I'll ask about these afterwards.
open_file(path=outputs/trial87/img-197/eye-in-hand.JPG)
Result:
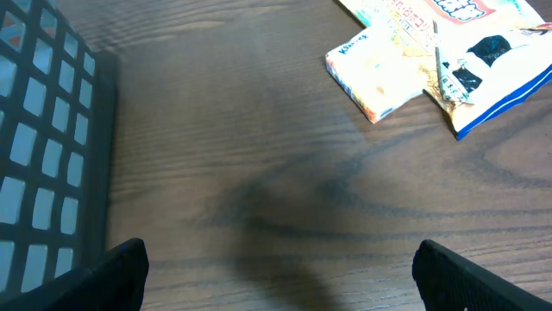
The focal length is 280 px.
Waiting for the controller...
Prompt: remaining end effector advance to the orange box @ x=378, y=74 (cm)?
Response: 16.6

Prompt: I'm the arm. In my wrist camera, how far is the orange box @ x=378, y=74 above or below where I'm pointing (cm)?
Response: up by 3.2

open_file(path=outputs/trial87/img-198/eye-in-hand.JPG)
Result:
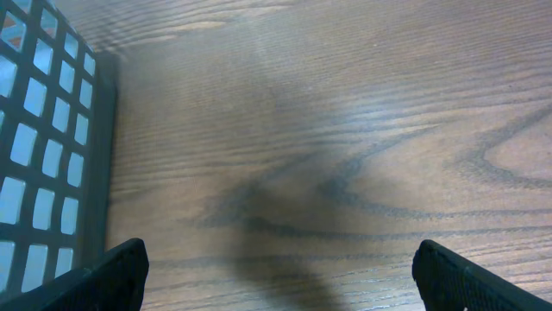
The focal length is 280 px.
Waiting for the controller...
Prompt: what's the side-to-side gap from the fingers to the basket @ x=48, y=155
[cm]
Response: left by 15.6

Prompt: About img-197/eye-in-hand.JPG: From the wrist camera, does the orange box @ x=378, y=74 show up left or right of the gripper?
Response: right

